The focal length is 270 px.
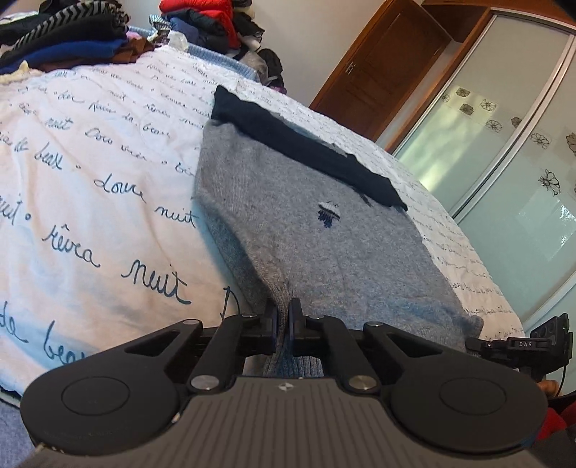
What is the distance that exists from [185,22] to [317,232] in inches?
77.20

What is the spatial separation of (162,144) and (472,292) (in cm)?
58.8

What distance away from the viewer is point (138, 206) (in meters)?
0.17

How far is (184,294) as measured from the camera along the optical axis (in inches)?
6.02

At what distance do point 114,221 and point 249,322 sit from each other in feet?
0.40

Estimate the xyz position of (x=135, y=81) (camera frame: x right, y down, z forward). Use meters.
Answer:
(-0.241, -0.260, 0.328)

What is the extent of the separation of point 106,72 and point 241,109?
25.4 cm

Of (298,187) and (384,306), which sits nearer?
(384,306)

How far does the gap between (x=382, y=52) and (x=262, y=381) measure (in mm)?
3125

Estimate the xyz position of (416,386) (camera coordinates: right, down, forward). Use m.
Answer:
(0.034, 0.037, 0.055)

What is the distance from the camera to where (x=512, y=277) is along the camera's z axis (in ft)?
2.86

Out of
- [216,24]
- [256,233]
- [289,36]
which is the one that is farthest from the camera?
[289,36]

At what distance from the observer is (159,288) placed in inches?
5.72

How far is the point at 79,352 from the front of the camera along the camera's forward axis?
0.10m

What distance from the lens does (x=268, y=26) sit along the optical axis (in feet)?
6.37

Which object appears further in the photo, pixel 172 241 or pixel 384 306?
pixel 384 306

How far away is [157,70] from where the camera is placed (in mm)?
405

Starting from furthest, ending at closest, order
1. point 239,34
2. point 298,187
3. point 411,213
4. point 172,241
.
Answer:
1. point 239,34
2. point 411,213
3. point 298,187
4. point 172,241

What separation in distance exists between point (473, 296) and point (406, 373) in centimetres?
50.7

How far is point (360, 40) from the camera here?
2083mm

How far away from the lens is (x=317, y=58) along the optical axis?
2.24 metres

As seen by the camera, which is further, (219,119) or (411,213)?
(411,213)

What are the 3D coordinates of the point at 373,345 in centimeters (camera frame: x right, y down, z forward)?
(3.0, 3.5, 8.3)
